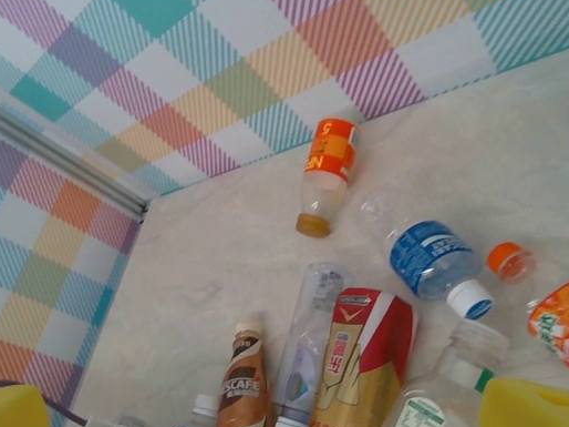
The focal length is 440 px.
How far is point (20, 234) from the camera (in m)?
0.84
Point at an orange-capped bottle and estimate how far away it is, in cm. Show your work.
Pixel: (331, 158)
Edge pixels: (309, 236), (342, 120)
Span in pixels = √((342 − 309)² + (236 − 120)²) = 121 px
Actual span ≈ 15.3 cm
Distance from the camera = focal length × actual span / span in pixels = 440 × 15.3 / 121 = 55.6 cm
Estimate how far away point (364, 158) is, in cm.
57.9
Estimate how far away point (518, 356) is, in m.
0.35
